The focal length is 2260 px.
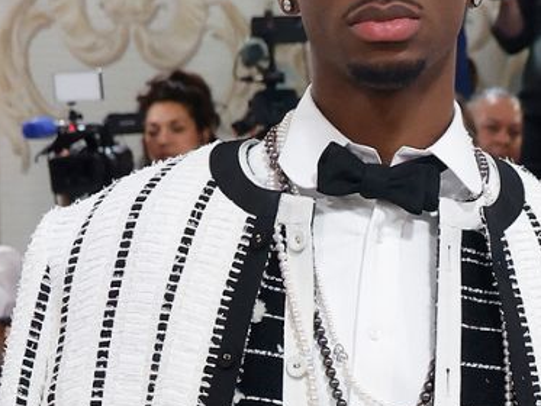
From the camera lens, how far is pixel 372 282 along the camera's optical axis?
1.89m

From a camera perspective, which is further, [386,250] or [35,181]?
[35,181]

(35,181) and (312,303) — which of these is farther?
(35,181)

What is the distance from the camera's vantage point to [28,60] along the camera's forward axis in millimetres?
7600

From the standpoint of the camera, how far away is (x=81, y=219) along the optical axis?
1941 mm

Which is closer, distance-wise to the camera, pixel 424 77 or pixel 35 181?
pixel 424 77

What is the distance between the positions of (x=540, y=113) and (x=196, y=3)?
1.95 m

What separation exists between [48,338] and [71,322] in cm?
2

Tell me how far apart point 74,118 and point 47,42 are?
57.9 inches

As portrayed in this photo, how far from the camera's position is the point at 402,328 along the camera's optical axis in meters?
1.89

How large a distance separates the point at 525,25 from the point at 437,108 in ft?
14.8

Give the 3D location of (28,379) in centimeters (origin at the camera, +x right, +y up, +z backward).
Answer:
(-20, -15, -187)

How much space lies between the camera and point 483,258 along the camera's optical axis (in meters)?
1.92

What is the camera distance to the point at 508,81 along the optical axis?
25.1 feet

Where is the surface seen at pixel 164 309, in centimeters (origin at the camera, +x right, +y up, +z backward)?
(-9, -9, -186)

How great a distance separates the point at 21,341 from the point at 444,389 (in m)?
0.35

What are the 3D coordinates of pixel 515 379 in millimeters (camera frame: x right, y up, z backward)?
(201, -145, -1846)

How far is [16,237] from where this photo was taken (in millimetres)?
7450

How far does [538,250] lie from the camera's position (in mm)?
1931

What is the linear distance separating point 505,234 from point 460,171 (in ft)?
0.22

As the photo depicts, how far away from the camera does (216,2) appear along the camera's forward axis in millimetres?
7836
